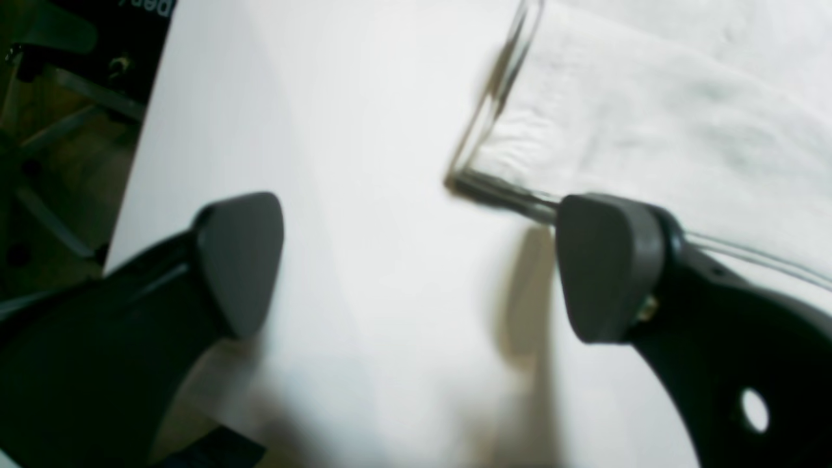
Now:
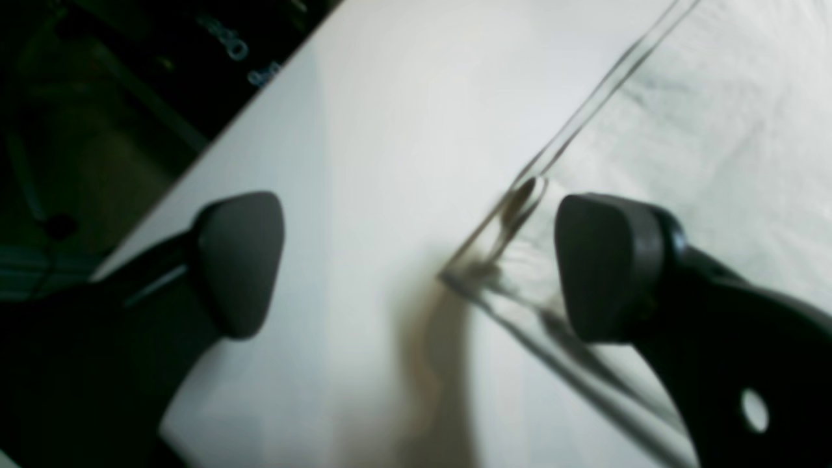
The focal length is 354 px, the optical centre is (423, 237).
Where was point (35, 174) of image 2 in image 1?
[70, 216]
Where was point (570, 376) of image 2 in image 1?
hidden
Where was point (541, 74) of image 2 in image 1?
out of view
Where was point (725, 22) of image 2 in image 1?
out of view
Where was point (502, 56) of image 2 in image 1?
out of view
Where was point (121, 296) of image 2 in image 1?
on the gripper
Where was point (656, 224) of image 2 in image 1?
on the gripper
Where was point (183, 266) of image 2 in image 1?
on the gripper
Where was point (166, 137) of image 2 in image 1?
hidden
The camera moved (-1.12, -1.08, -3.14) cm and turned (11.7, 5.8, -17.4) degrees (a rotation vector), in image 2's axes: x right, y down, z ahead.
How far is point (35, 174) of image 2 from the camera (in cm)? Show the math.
Match in image 1: (70, 216)
Lens distortion: too large to triangulate
Estimated depth ≈ 97.2 cm
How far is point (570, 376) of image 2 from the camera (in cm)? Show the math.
Match in image 1: hidden, so can't triangulate
Estimated depth ≈ 15.3 cm
